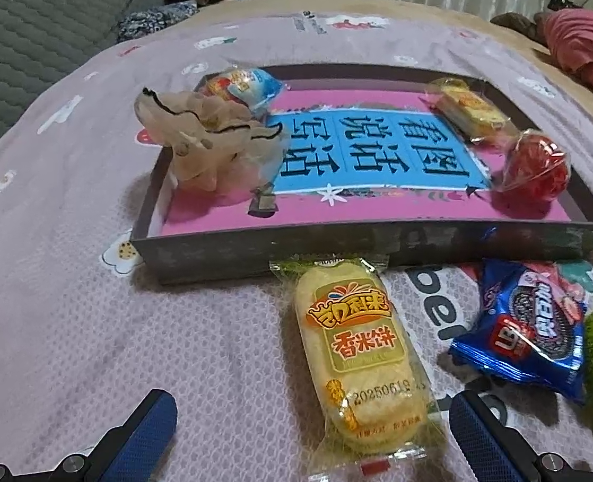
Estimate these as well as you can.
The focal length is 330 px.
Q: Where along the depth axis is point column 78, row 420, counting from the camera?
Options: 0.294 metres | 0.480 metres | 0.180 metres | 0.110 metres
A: 0.110 metres
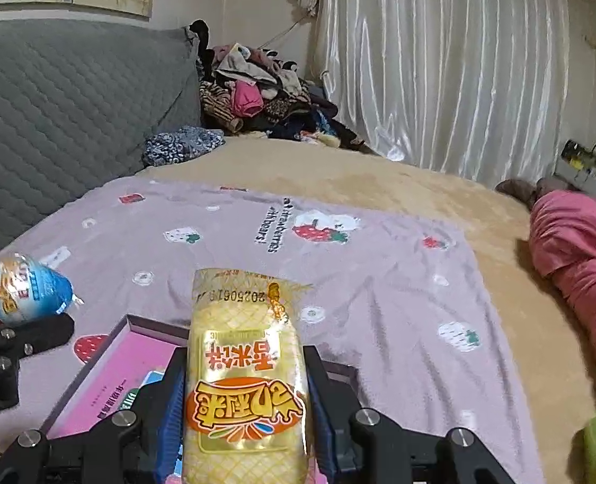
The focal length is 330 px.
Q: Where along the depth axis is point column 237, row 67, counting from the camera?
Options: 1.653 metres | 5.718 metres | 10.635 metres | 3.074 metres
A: 1.653 metres
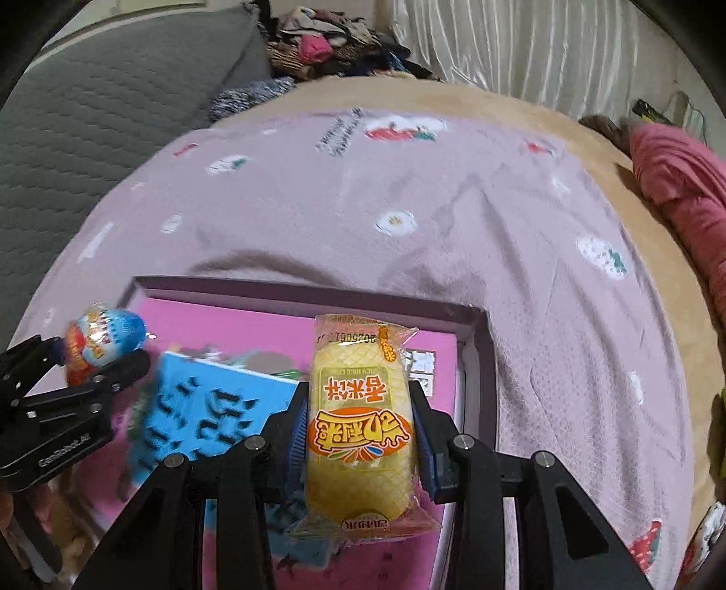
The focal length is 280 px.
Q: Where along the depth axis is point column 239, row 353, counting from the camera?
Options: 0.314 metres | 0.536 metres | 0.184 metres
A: 0.184 metres
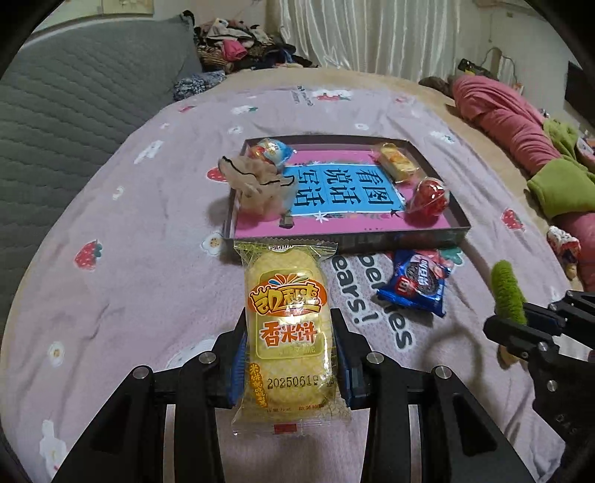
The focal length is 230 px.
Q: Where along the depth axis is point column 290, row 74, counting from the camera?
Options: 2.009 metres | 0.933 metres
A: 0.933 metres
